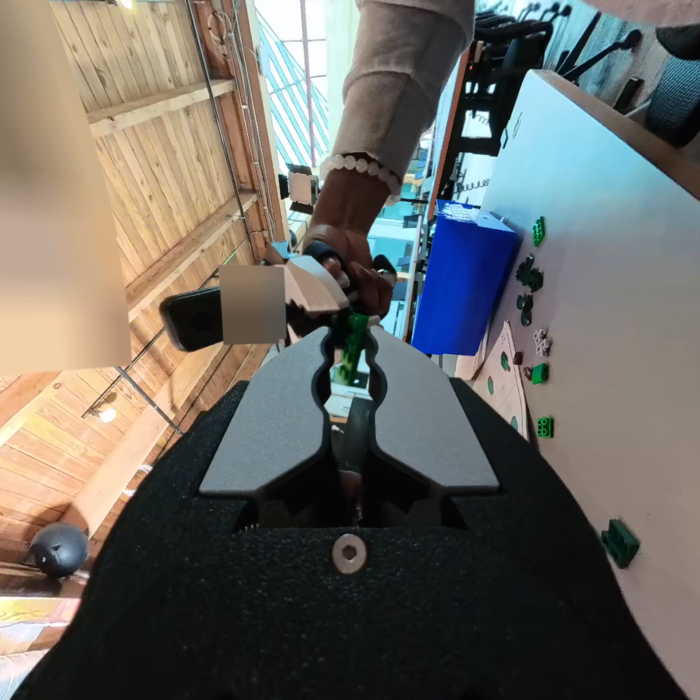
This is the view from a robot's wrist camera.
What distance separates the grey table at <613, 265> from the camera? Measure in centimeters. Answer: 20 cm or so.
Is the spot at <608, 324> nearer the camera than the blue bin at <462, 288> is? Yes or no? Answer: yes
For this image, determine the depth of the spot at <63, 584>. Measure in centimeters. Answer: Roughly 221 cm from the viewpoint.
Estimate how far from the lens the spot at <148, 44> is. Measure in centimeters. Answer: Roughly 266 cm from the viewpoint.
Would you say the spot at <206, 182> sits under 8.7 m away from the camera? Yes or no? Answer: yes
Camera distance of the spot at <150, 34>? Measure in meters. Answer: Estimated at 2.67 m.
